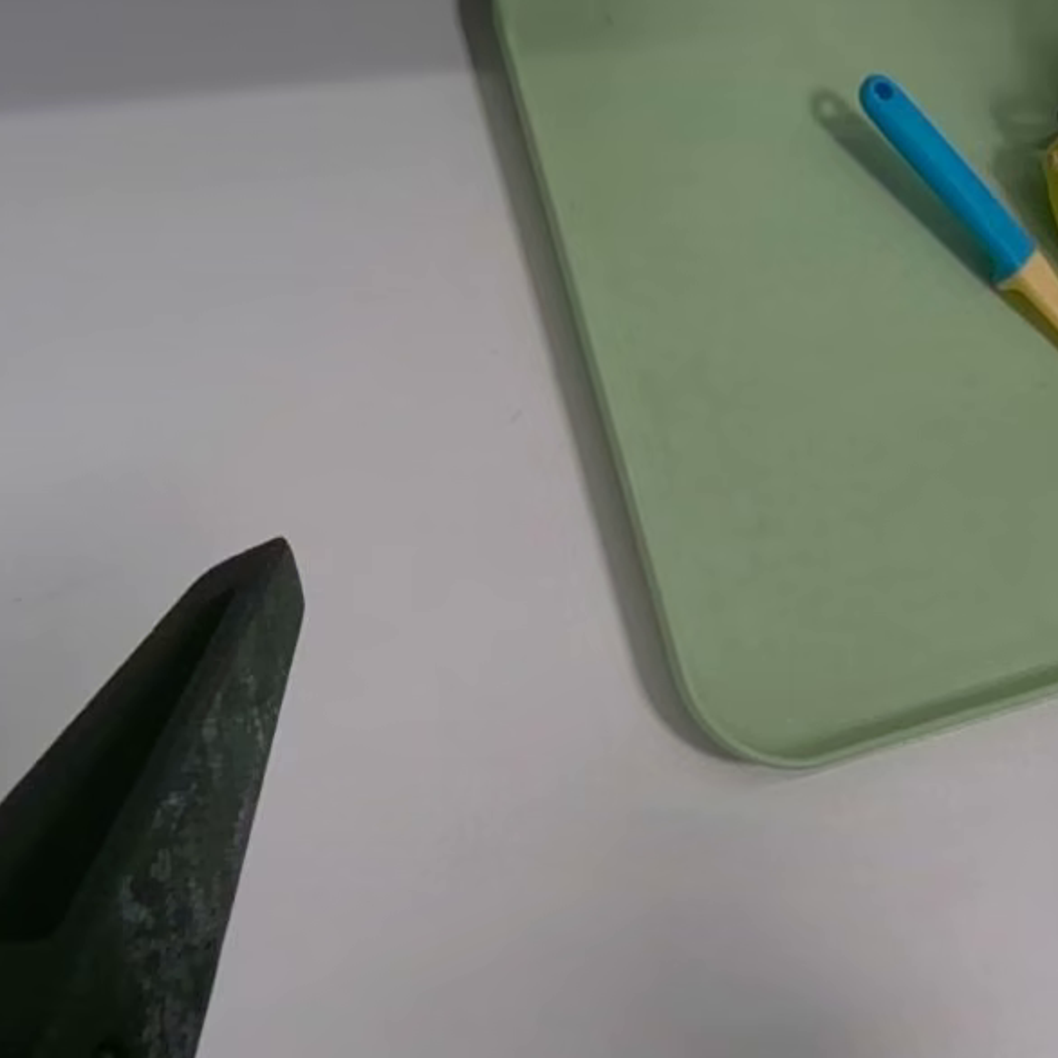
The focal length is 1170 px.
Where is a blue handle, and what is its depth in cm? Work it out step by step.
Position in the image: (887, 105)
Endpoints: (870, 75), (1020, 268)
Apparent size = √((1020 - 870)² + (268 - 75)²) = 244 px
Real size ≈ 7.6 cm
Distance = focal length · real size / apparent size = 1170 · 7.6 / 244 = 36.4 cm
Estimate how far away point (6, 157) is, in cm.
30.0
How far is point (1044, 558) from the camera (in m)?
0.37
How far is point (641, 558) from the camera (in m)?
0.33
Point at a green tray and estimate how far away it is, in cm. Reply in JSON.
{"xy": [910, 547], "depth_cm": 35.7}
